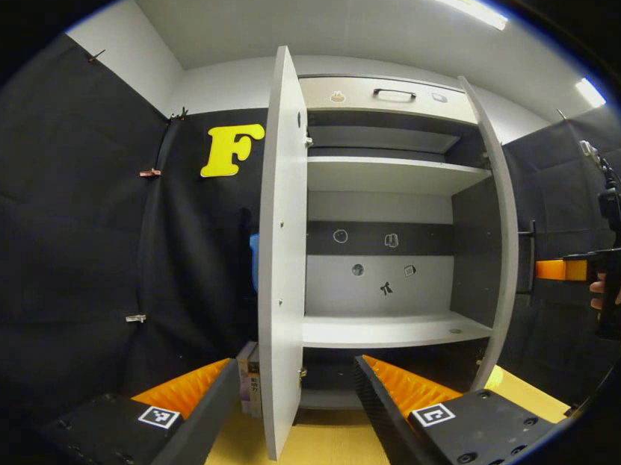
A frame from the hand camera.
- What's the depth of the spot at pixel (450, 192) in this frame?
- I'd say 70.0 centimeters.
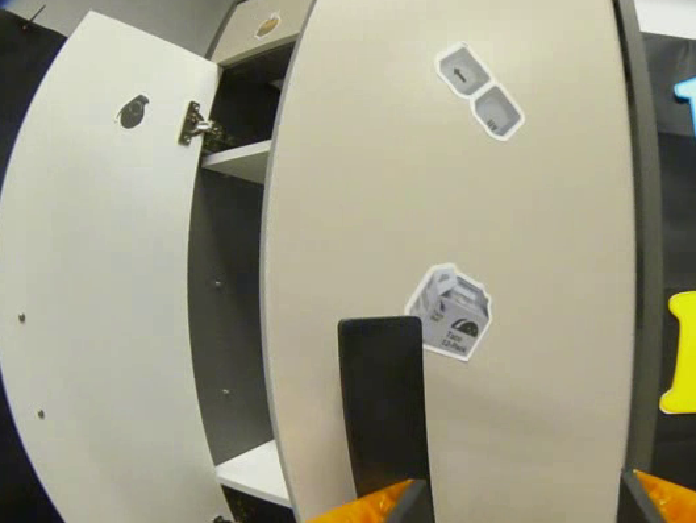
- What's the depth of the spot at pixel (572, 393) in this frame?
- I'd say 25.2 centimeters.
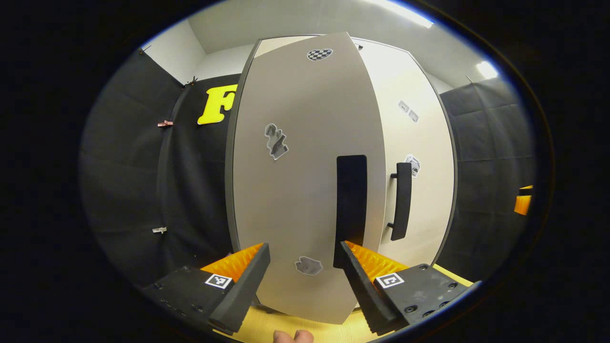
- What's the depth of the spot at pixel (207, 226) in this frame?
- I'd say 69.7 centimeters.
